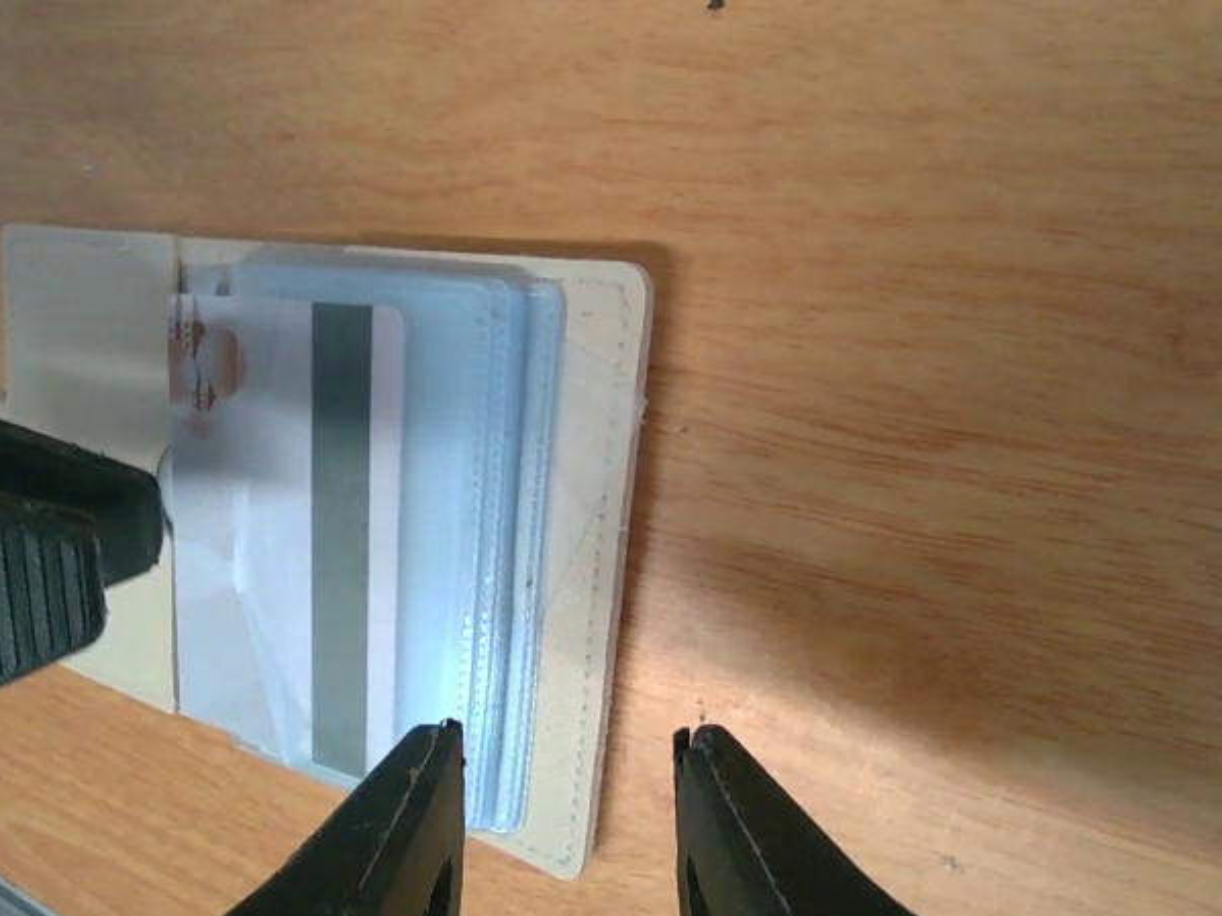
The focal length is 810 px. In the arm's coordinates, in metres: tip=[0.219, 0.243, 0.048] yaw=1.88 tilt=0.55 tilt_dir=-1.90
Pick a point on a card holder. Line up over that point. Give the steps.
Card holder: at (611, 513)
Where the gripper would land: (675, 664)
Error right in the picture ≈ -0.010 m
Error up in the picture ≈ 0.025 m
Picture right, in the arm's axes = (cos(yaw), sin(yaw)) = (cos(1.88), sin(1.88)) = (-0.304, 0.953)
Picture up, in the arm's axes = (-sin(yaw), cos(yaw)) = (-0.953, -0.304)
Move = error right × picture right + error up × picture up = -0.010 × (-0.304, 0.953) + 0.025 × (-0.953, -0.304) = (-0.021, -0.017) m
Target = tip + move = (0.219, 0.243) + (-0.021, -0.017) = (0.198, 0.226) m
Distance to move = √((-0.021)² + (-0.017)²) = 0.027 m
Lined up before the move (within 0.02 m)? 0.027 ≥ 0.02, so no
